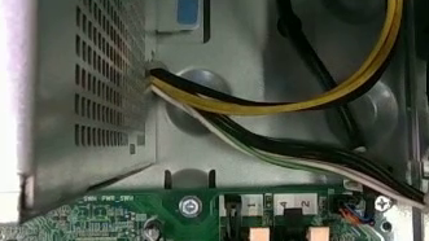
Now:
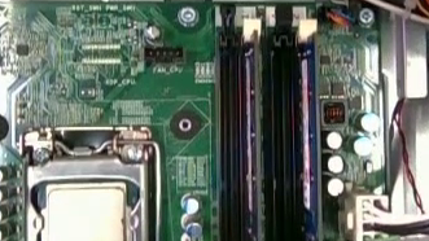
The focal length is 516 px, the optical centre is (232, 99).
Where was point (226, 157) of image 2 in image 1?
out of view
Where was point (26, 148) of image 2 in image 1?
out of view
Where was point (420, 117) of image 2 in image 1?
out of view
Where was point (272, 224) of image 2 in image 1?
out of view
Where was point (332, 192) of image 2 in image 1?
out of view
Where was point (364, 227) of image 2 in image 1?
out of view
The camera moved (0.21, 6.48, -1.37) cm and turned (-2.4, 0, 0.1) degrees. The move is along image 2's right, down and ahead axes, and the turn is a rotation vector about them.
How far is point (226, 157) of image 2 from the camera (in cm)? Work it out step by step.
In image 1: out of view, so can't triangulate
Depth by eye ≈ 20.2 cm
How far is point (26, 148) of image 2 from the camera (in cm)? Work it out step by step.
In image 1: out of view, so can't triangulate
Depth by eye ≈ 19.6 cm
